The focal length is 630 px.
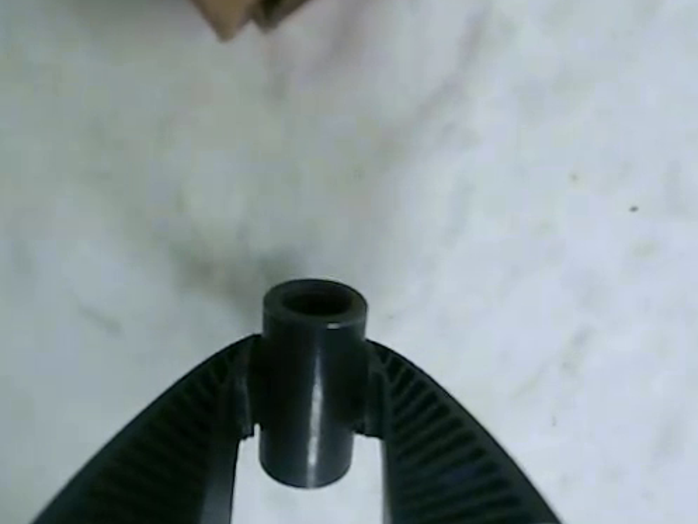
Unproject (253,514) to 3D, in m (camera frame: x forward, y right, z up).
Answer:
(0.162, -0.025, -0.066)

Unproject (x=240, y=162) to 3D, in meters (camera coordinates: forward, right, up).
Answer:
(0.125, -0.021, 0.020)

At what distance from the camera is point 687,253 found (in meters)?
0.131

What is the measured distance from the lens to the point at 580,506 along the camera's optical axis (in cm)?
15.8

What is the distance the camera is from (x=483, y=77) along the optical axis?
4.65 inches

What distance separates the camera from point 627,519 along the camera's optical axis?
0.524 feet

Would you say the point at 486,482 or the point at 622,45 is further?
the point at 622,45

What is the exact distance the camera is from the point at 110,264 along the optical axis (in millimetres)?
134

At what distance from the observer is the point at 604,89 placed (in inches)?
4.66

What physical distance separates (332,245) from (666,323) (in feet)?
0.242

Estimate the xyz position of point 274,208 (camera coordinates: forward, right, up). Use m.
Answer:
(0.128, -0.015, 0.011)

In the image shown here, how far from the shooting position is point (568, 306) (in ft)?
0.445

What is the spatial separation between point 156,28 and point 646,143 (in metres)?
0.093

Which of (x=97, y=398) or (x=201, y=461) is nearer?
(x=201, y=461)

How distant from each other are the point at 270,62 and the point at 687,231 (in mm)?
88

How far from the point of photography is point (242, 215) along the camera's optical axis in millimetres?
129

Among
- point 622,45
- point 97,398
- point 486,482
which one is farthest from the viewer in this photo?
point 97,398

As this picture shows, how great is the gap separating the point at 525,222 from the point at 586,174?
0.56 inches

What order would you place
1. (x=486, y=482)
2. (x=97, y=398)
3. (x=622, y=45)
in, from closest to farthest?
(x=486, y=482) → (x=622, y=45) → (x=97, y=398)

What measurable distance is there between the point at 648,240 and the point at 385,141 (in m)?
0.057

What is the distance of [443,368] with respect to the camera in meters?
0.142
